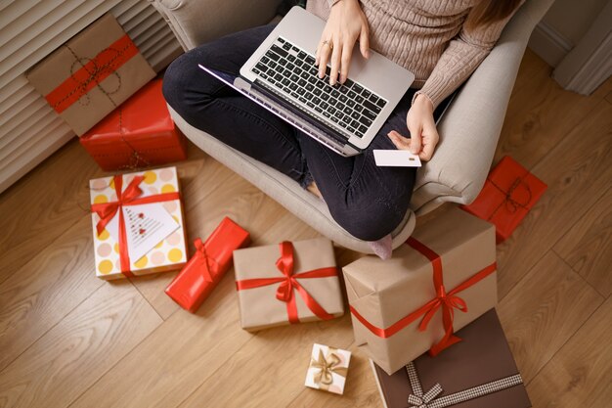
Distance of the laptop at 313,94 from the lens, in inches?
About 58.0 inches from the camera.

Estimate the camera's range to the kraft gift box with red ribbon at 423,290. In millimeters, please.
1565 millimeters from the camera.

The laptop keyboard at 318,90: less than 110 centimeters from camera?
no

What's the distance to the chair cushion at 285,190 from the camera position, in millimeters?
Maybe 1608 millimeters.

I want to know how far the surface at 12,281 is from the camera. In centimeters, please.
183.8 centimeters or so.

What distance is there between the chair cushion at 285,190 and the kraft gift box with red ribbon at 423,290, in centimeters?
~38.3 centimeters

